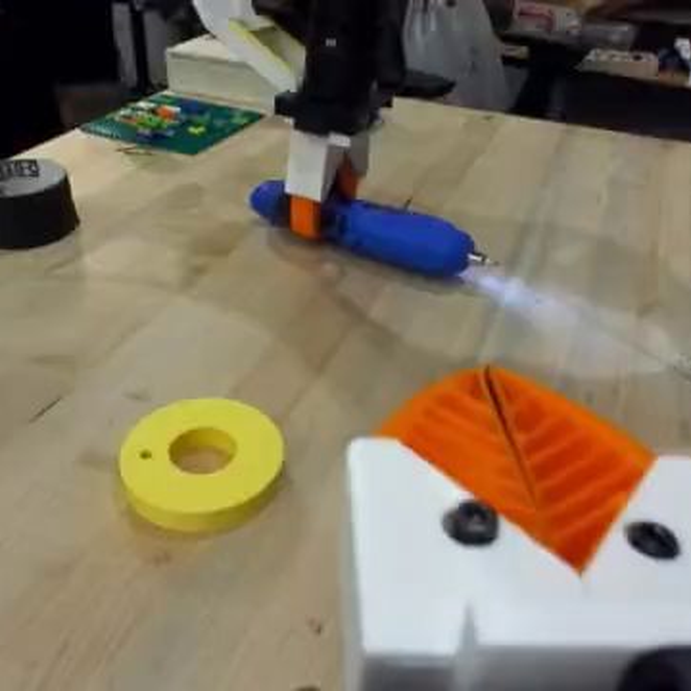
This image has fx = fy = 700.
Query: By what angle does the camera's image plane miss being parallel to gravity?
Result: 35°
